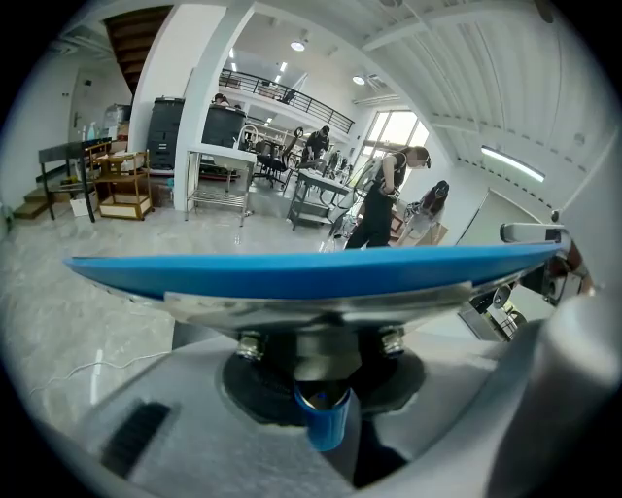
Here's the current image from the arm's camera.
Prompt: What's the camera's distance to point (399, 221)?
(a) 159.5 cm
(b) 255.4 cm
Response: (b)

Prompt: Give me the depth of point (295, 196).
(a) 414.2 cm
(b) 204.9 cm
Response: (b)

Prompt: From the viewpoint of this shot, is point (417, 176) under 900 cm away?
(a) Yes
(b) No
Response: (a)

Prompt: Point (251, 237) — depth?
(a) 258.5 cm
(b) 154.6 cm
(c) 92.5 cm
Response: (b)

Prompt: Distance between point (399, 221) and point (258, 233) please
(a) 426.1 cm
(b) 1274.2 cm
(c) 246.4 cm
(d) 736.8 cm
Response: (c)

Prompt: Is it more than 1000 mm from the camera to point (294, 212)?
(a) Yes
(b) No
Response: (a)

